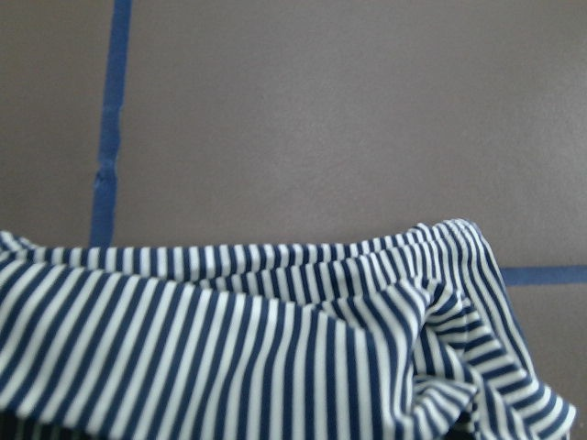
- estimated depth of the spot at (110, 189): 8 inches
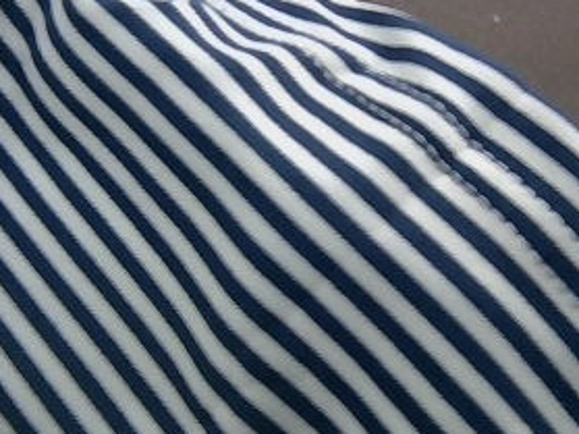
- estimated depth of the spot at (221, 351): 6 inches
